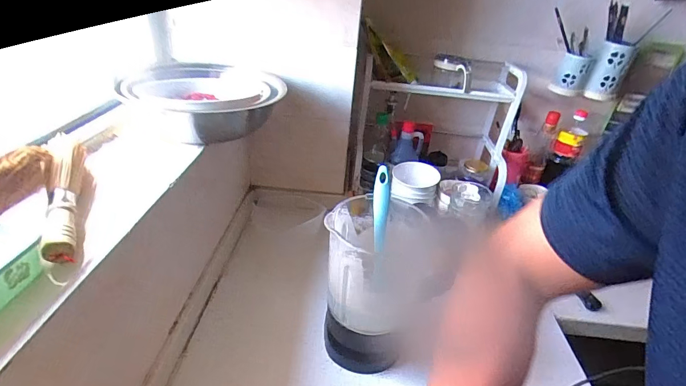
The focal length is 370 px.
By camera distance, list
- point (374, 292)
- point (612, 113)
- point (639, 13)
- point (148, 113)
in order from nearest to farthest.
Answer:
point (374, 292), point (148, 113), point (639, 13), point (612, 113)

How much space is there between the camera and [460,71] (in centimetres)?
93.0

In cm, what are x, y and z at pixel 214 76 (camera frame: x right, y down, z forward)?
(-27.4, -24.7, 78.2)

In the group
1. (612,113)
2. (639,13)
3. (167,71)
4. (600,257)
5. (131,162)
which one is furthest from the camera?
(612,113)

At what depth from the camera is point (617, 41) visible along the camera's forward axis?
923mm

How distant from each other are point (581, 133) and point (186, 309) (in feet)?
3.631

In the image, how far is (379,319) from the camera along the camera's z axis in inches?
21.58

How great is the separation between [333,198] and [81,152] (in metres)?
0.593

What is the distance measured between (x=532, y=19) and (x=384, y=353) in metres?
0.904

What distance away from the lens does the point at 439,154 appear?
1096 millimetres

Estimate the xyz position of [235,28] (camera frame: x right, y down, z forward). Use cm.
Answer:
(-20.8, -31.9, 71.0)

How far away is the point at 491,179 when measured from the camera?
102.4cm

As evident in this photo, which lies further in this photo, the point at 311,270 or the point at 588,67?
the point at 588,67

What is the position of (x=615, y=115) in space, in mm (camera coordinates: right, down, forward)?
(795, -226, 1071)

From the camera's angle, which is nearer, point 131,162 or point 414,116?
point 131,162

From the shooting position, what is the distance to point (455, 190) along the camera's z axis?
814 millimetres

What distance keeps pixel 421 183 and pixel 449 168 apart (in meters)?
0.350

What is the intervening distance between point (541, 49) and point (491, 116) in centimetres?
22.0

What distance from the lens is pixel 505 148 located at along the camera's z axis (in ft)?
3.492

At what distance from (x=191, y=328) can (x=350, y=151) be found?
0.540 meters

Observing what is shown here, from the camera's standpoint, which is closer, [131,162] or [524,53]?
[131,162]

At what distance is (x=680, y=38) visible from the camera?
0.930 metres

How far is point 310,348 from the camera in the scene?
65.1 centimetres
